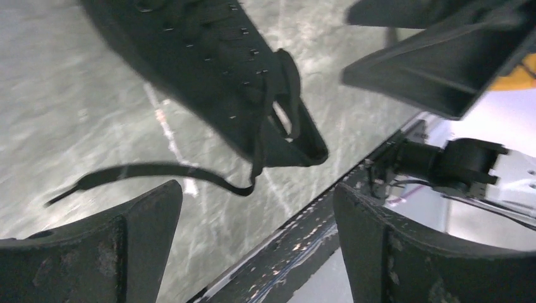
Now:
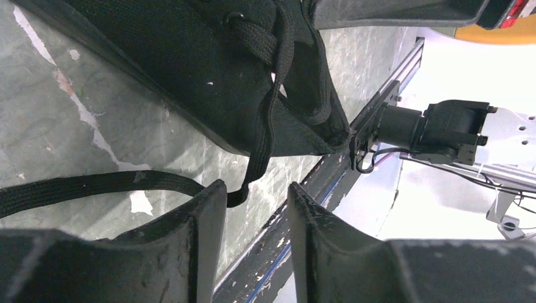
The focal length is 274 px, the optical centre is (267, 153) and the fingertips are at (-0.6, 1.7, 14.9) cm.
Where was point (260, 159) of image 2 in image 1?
[257, 163]
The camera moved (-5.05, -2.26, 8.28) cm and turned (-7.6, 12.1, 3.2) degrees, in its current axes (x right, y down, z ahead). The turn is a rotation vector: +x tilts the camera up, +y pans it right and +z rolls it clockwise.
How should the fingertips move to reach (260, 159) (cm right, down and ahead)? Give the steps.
Match in image 1: (257, 163)
Lens distortion: small
Without the rotation = (257, 163) rotated by (7.6, -12.1, -3.2) degrees = (197, 128)
Shift in x = 197 - 260 = -63 px
Pixels from centre = 197 - 267 = -70 px
Depth = (focal length * move right - pixels from centre * move ahead) / shift = (274 * (-5.05) - (-70) * 8.28) / (-63) = (-1383.7 - (-579.6)) / (-63) = -804.1 / (-63) = 12.8 cm
Right of the camera = (x - centre x) * depth / focal length = (260 - 267) * 12.8 / 274 = -0.3 cm
Down from the camera = (y - centre y) * depth / focal length = (159 - 153) * 12.8 / 274 = 0.3 cm
Offset = (right, down, depth) - fingertips = (-0.3, 0.3, 12.8) - (-0.6, 1.7, 14.9) = (0.3, -1.4, -2.1) cm
If I closed now, would that point be between the fingertips? no
